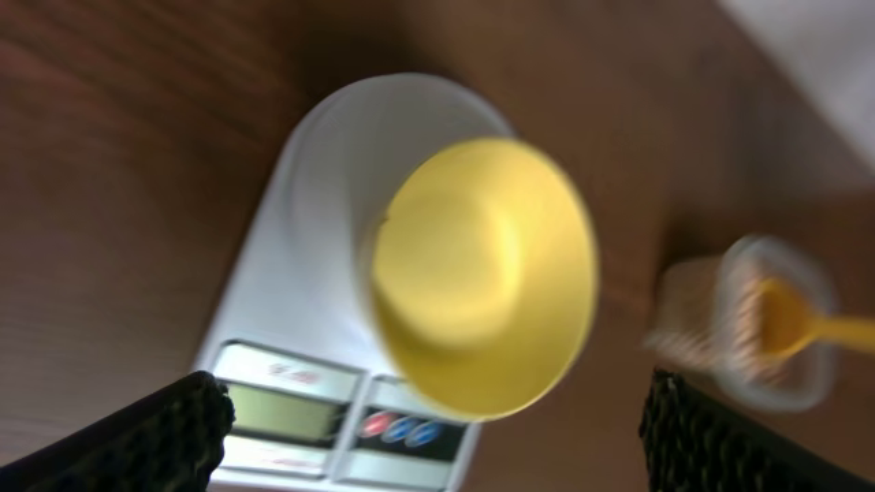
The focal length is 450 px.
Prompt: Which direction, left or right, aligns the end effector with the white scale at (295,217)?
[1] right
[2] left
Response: 2

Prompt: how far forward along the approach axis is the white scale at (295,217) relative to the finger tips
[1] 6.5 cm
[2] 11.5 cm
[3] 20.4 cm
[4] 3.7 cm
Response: 2

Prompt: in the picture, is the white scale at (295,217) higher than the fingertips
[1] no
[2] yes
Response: 2

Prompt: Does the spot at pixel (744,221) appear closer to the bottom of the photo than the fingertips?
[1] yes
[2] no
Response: 2

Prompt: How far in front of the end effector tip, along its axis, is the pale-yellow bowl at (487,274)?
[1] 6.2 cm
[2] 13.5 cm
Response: 2

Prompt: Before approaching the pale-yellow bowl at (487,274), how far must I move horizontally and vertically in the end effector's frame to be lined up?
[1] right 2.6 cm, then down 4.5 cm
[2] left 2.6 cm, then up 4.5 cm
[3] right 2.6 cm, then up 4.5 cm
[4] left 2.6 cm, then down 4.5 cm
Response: 1

